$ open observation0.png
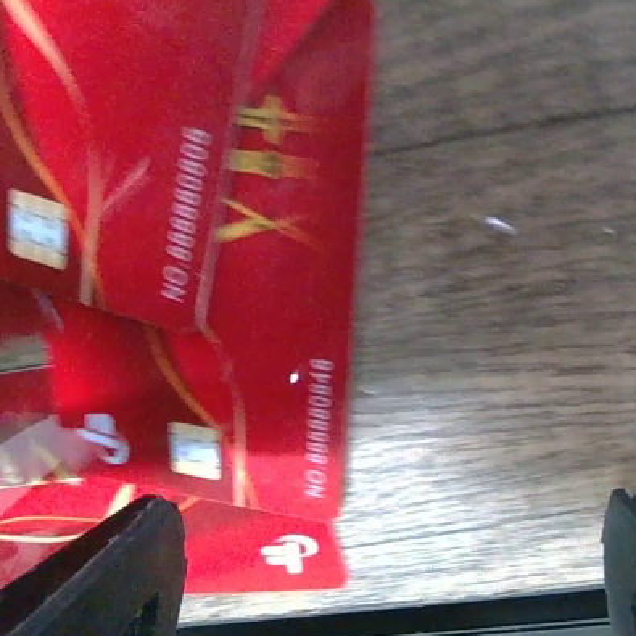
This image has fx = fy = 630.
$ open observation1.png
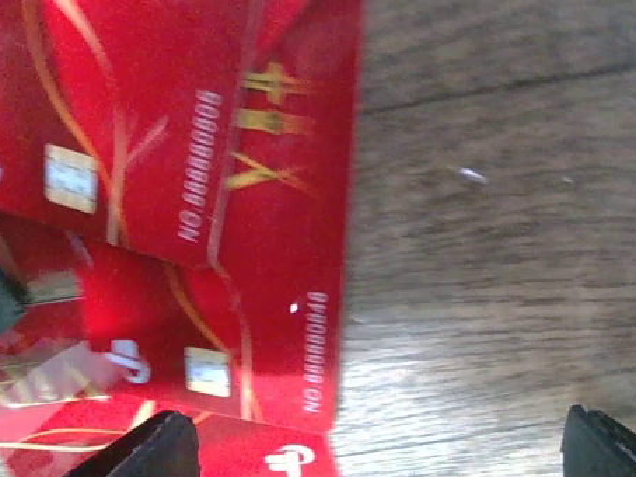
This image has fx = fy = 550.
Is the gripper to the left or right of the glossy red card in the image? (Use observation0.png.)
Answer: Right.
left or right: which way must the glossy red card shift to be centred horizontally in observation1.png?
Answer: Right.
